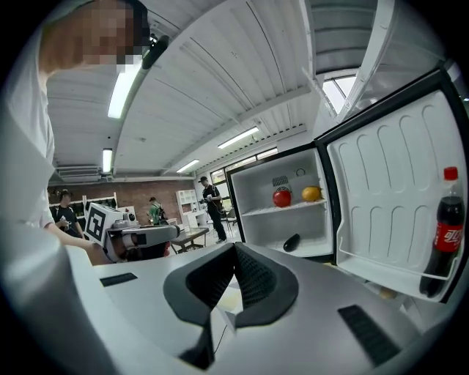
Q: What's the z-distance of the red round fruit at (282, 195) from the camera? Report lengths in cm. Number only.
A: 43.3
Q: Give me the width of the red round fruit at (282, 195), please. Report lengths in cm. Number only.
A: 7.7
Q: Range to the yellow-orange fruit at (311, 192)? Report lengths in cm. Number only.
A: 37.4
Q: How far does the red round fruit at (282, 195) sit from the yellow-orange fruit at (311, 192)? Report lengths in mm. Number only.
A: 116
